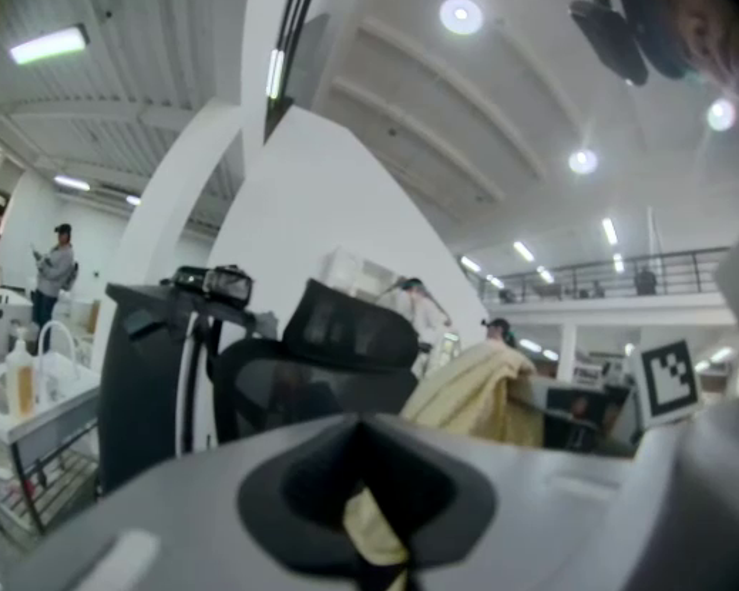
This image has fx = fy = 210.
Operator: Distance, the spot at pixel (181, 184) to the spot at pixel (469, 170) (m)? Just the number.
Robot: 5.8
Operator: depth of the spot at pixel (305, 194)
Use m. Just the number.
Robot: 2.2
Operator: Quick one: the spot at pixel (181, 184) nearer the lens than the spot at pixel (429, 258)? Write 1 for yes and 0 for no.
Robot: 1
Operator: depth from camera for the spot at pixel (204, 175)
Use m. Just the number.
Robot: 1.1
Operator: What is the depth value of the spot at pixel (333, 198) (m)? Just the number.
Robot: 2.3
